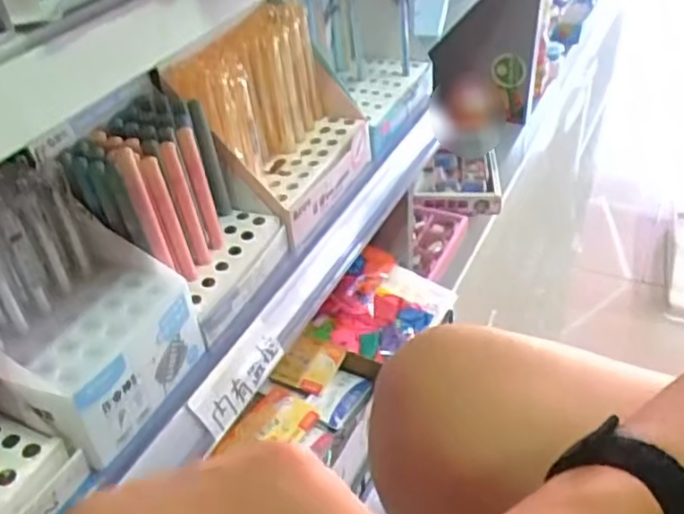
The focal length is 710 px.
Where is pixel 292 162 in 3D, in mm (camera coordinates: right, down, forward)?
(-43, -81, 605)

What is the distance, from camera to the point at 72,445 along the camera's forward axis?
0.394 m

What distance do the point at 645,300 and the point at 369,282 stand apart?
1.912 ft

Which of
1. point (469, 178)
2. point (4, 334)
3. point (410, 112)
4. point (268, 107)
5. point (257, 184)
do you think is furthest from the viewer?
point (469, 178)

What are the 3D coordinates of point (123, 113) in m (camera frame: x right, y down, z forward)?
(-0.152, -0.100, 0.492)

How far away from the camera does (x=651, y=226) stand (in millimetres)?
1434

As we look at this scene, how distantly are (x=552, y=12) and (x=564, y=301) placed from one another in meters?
0.943

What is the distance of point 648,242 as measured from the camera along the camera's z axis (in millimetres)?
1431

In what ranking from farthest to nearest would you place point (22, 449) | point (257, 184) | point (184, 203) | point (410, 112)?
point (410, 112) → point (257, 184) → point (184, 203) → point (22, 449)

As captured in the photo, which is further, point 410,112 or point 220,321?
point 410,112

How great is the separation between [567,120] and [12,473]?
6.528 feet

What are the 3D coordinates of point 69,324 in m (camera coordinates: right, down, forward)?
(-0.163, 0.040, 0.423)

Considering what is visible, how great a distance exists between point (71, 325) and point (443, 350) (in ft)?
0.726

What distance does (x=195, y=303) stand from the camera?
0.477m

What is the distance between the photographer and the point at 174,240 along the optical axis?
469 millimetres

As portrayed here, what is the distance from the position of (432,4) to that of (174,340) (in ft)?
2.210

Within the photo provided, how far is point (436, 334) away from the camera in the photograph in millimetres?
380

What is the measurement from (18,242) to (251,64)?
24.8cm

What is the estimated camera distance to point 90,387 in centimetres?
37.9

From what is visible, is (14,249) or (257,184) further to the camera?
(257,184)

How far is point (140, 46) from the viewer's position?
0.355 metres

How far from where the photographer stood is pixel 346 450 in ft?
2.305
